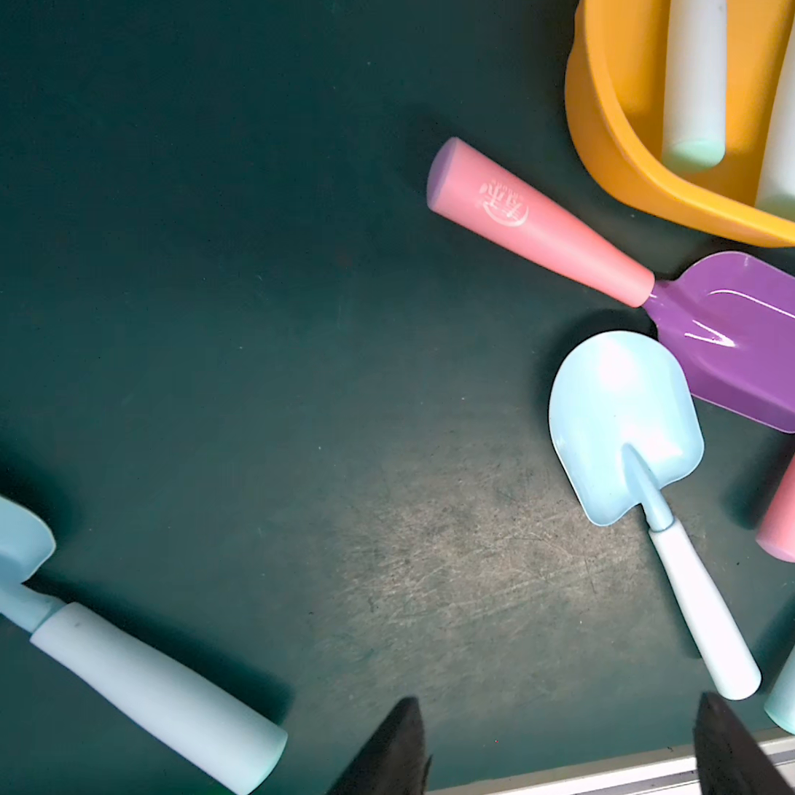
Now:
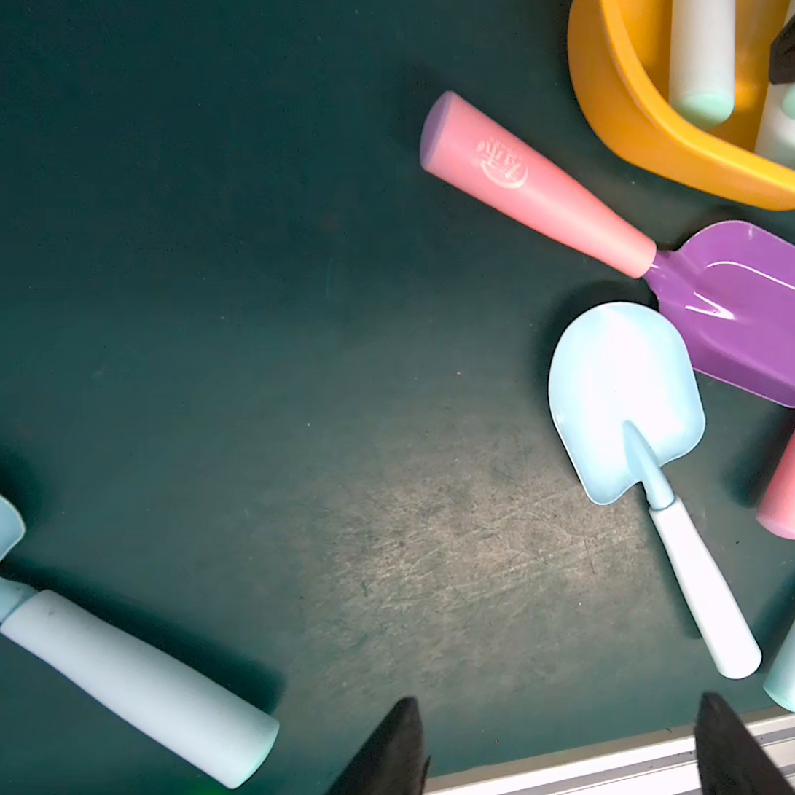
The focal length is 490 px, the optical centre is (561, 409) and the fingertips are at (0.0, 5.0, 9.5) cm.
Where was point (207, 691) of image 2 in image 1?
[220, 702]
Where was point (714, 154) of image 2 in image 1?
[703, 198]
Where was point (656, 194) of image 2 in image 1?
[653, 229]
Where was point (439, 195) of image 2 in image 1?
[445, 229]
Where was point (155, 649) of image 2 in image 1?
[173, 660]
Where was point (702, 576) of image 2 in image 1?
[701, 596]
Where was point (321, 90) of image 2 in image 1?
[334, 135]
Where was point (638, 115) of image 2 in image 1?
[629, 167]
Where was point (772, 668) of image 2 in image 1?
[773, 690]
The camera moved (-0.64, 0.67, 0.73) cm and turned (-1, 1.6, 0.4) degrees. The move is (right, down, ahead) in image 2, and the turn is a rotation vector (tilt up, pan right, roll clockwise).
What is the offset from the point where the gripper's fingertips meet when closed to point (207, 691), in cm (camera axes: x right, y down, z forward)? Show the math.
In image 1: (220, 702)
Lens distortion: small
With the camera's turn undone = (220, 702) rotated by (1, -1.6, -0.4) degrees = (205, 699)
Parallax in y = 699 - 691 = 8 px, too small to triangulate
Estimated depth ~ 19.9 cm
Right of the camera ~ -14.5 cm
Down from the camera ~ 10.7 cm
From the fingertips = (right, down, depth) - fingertips = (-14.5, 10.7, 19.9) - (0.0, 5.0, 9.5) = (-14.5, 5.7, 10.4) cm
Would closing now pinch that exact spot? no
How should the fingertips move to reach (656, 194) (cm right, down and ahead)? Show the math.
In image 1: (653, 229)
Lens distortion: small, but non-square pixels can throw off triangulation
Estimated depth ~ 22.4 cm
Right of the camera ~ 4.3 cm
Down from the camera ~ -9.2 cm
From the fingertips = (right, down, depth) - fingertips = (4.3, -9.2, 22.4) - (0.0, 5.0, 9.5) = (4.3, -14.2, 12.9) cm
Would closing now pinch that exact spot? no
